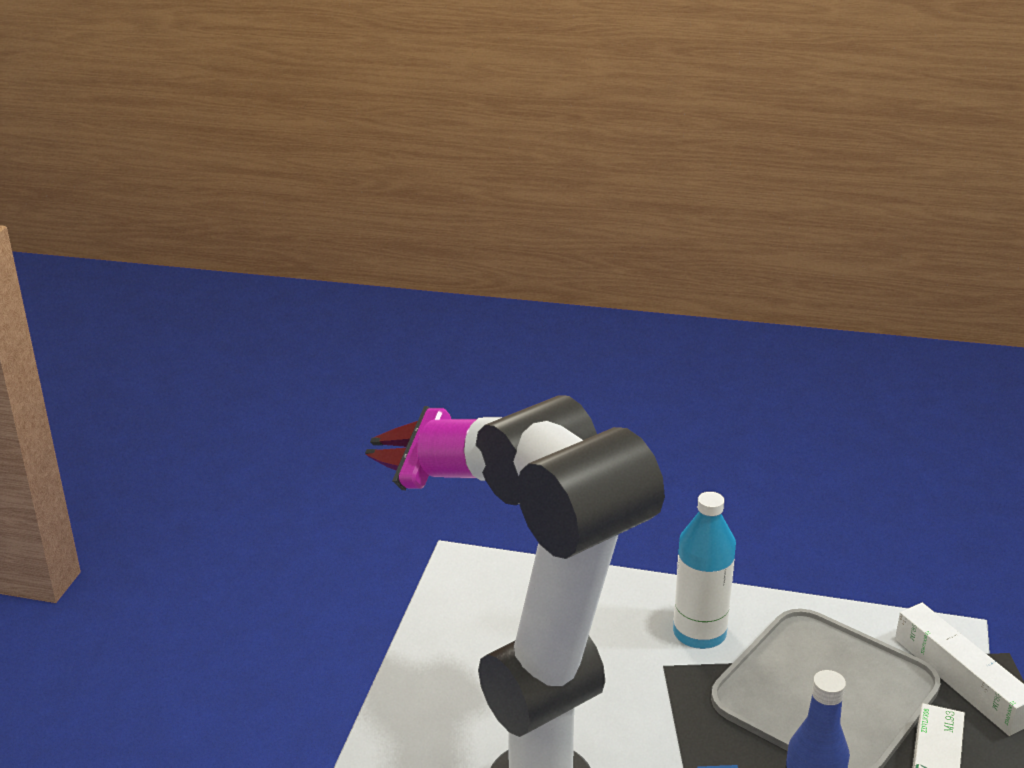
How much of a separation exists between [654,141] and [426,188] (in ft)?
2.230

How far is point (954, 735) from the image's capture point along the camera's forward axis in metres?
1.535

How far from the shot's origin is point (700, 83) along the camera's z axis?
3683mm

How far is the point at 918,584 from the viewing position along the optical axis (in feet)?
9.862

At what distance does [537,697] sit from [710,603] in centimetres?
38.6

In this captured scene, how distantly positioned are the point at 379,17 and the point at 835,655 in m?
2.581

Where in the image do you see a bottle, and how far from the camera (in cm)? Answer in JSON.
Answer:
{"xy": [704, 576], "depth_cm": 165.3}

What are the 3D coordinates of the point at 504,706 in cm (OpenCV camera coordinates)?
(-0.8, 32.4, 139.3)

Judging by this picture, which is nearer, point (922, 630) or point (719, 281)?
point (922, 630)

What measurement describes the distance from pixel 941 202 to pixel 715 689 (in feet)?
7.935

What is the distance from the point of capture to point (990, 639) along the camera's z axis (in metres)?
2.855

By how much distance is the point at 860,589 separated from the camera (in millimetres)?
2993

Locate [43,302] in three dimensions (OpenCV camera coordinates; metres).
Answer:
(-1.396, -0.243, 4.137)

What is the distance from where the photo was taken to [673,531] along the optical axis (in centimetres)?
317.1

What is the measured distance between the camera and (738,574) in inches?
119.62

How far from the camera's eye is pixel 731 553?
165.0cm

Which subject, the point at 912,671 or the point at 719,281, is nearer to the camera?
the point at 912,671

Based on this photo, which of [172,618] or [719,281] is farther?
[719,281]
